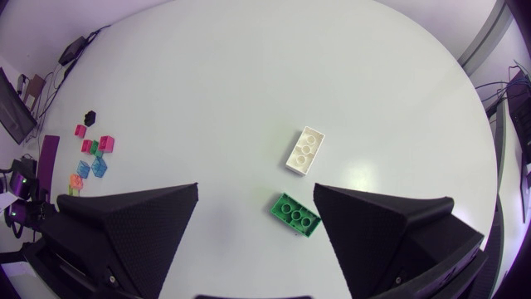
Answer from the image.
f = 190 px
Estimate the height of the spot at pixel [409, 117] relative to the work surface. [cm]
It's 0.0 cm up.

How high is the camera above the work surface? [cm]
It's 27.1 cm up.

